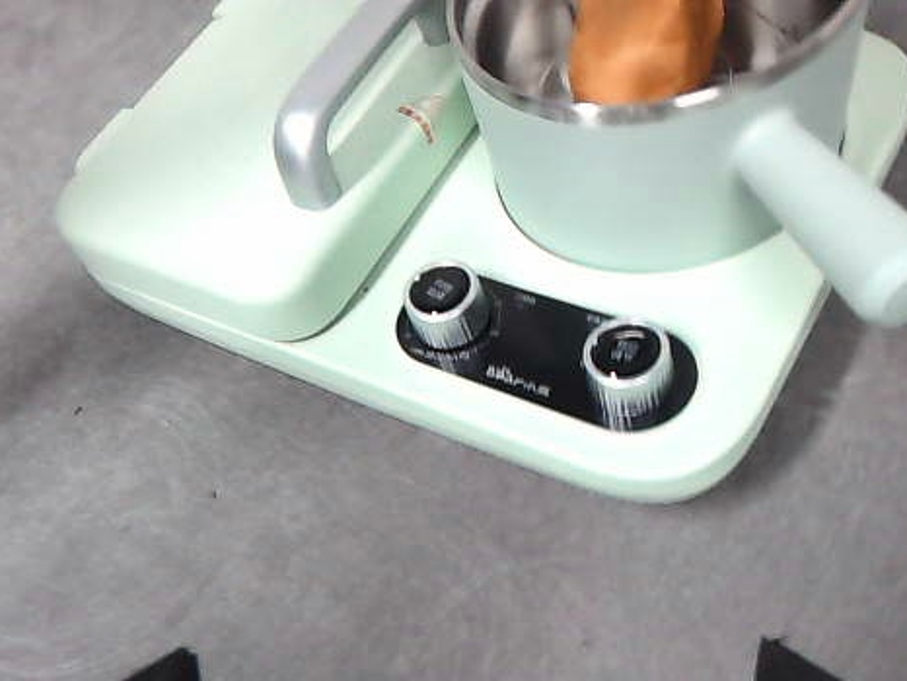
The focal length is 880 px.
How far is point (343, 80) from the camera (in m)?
0.368
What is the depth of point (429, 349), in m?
0.370
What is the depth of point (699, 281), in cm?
35.8
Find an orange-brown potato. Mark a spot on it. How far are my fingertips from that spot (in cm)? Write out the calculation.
Where the fingertips would meet: pixel (483, 674), depth ≈ 12.3 cm
Orange-brown potato: pixel (641, 49), depth ≈ 32.7 cm
Forward = object depth - fingertip depth = 32.7 - 12.3 = 20.4 cm
Right of the fingertips ≈ 6.0 cm
Down from the fingertips ≈ -18.4 cm
Straight-line distance = √(forward² + right² + down²) = √(20.4² + 6.0² + (-18.4)²) = 28.1 cm
